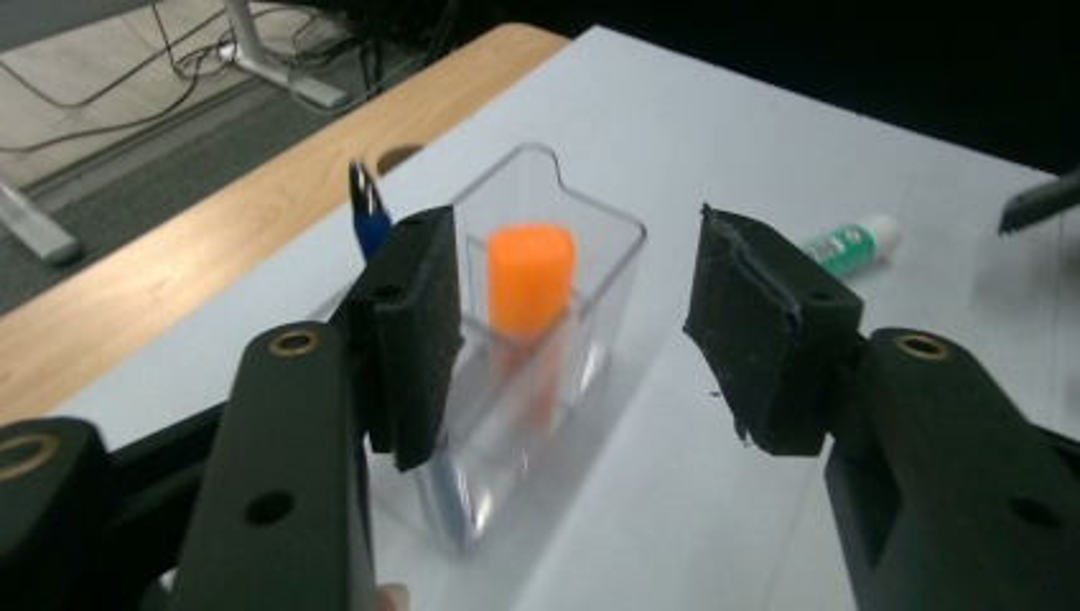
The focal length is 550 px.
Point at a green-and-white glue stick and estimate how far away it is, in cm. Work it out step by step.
Position in the image: (864, 240)
Endpoints: (845, 225), (863, 266)
Apparent size = √((863 - 845)² + (266 - 225)²) = 45 px
Physical size ≈ 2.6 cm
Distance from the camera = focal length · physical size / apparent size = 550 · 2.6 / 45 = 31.8 cm
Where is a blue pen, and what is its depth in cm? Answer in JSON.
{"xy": [370, 212], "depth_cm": 16.2}
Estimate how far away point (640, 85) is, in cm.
46.1
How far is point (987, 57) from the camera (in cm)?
88.1
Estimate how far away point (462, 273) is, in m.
0.229
